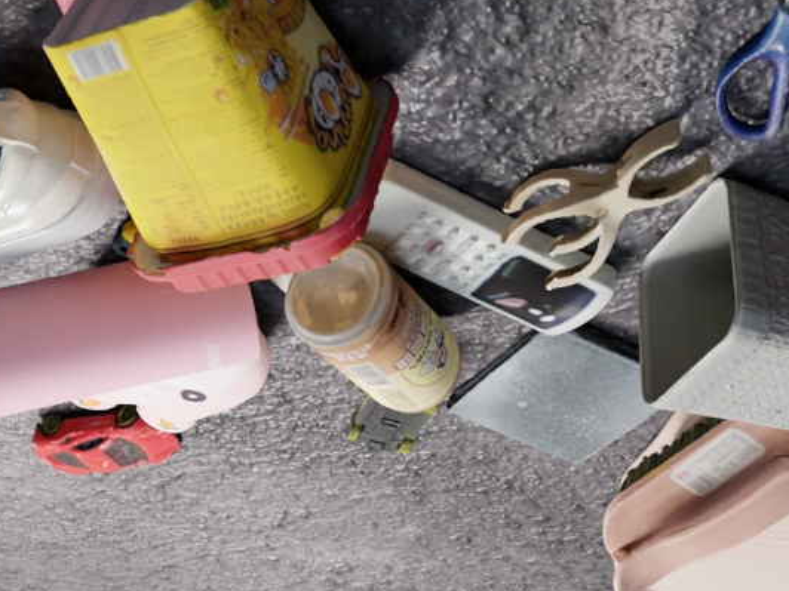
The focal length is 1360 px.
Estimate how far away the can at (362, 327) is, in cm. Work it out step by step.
Edge pixels: (300, 272), (433, 411)
Real size ≈ 10.3 cm
Apparent size = √((433 - 300)² + (411 - 272)²) = 192 px
Depth = focal length · real size / apparent size = 1360 · 10.3 / 192 = 73.0 cm
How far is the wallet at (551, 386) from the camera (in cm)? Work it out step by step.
Edge pixels: (494, 432), (624, 343)
Real size ≈ 9.4 cm
Apparent size = √((624 - 494)² + (432 - 343)²) = 158 px
Depth = focal length · real size / apparent size = 1360 · 9.4 / 158 = 80.9 cm
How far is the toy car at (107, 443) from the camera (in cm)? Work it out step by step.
Edge pixels: (33, 446), (180, 436)
Real size ≈ 10.0 cm
Apparent size = √((180 - 33)² + (446 - 436)²) = 147 px
Depth = focal length · real size / apparent size = 1360 · 10.0 / 147 = 92.5 cm
